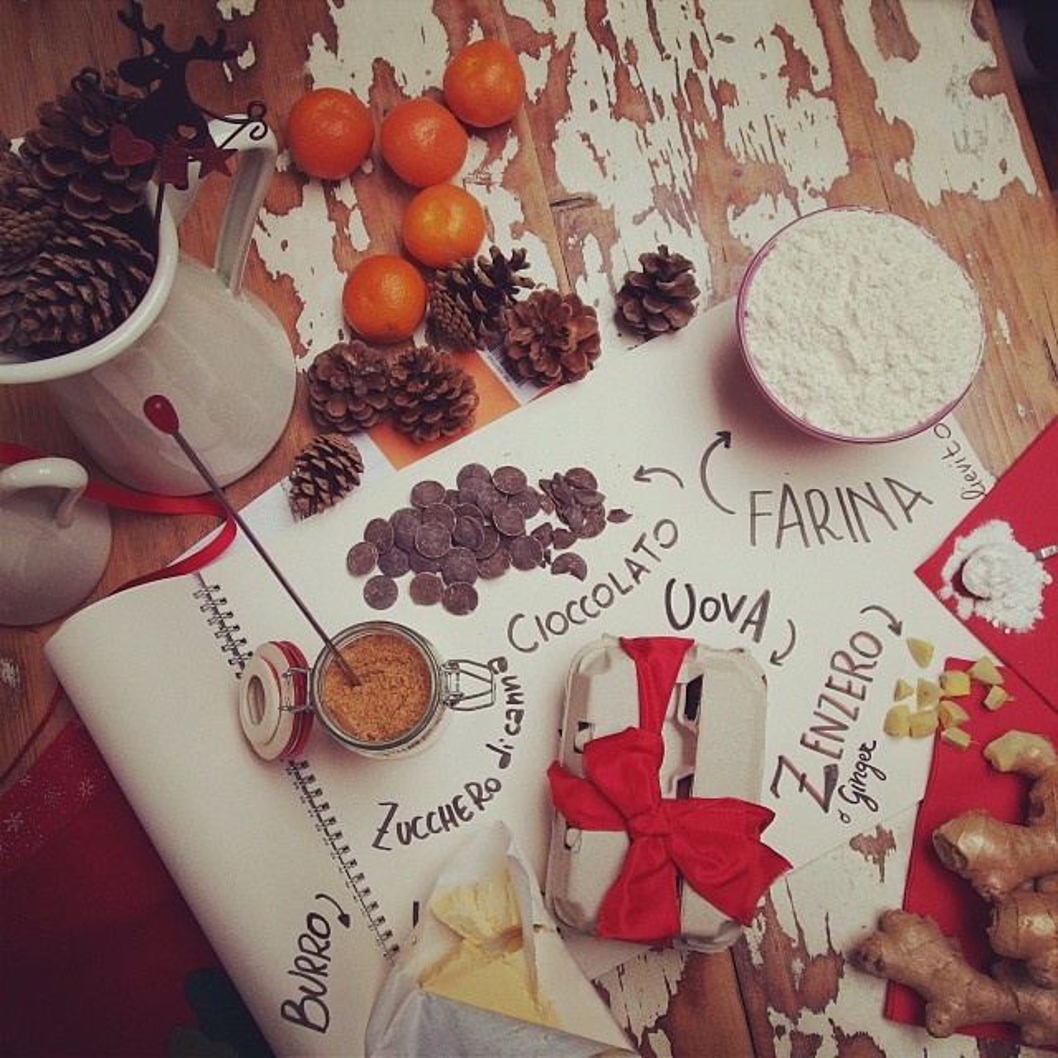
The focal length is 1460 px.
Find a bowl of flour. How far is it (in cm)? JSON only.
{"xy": [860, 326], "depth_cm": 73.6}
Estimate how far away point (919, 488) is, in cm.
79.2
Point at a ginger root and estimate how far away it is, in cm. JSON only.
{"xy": [956, 981], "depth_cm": 73.1}
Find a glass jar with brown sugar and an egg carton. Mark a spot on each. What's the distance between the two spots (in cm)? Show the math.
Glass jar with brown sugar: at (366, 705), depth ≈ 72.2 cm
Egg carton: at (686, 769), depth ≈ 71.4 cm
Gap in the image plane ≈ 16.1 cm
Depth gap = 72.2 - 71.4 = 0.8 cm
Straight-line distance = √(gap in the image plane² + depth gap²) = √(16.1² + 0.8²) = 16.1 cm
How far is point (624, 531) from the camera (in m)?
0.787
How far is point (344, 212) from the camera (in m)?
0.803
